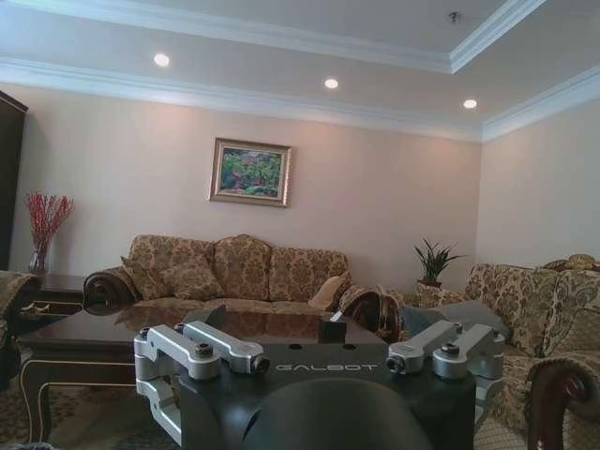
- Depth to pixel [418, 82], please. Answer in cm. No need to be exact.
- Roughly 324 centimetres.
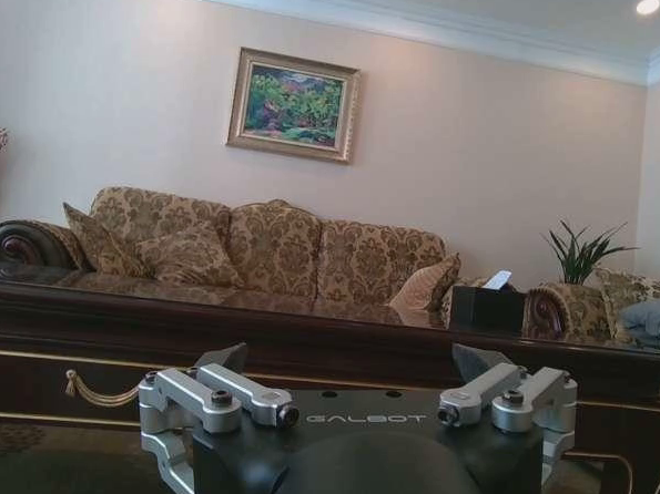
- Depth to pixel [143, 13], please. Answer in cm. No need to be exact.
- Roughly 273 centimetres.
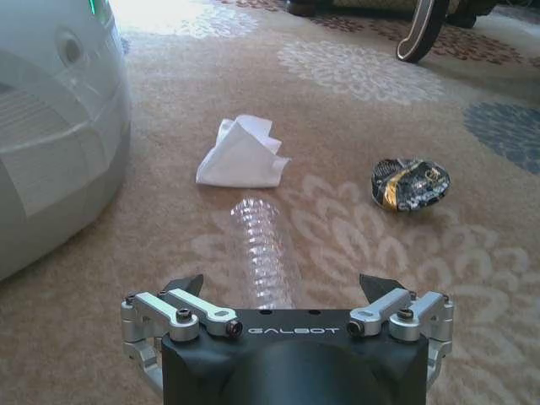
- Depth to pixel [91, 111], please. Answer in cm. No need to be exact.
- Roughly 30 centimetres.
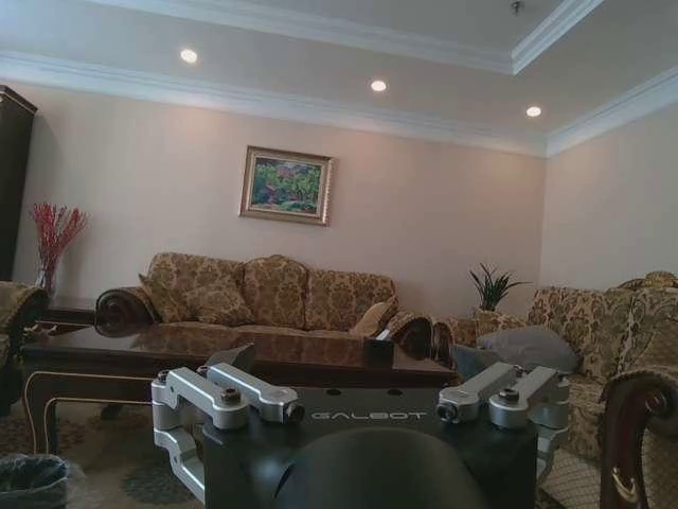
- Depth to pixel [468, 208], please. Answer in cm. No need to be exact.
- Roughly 401 centimetres.
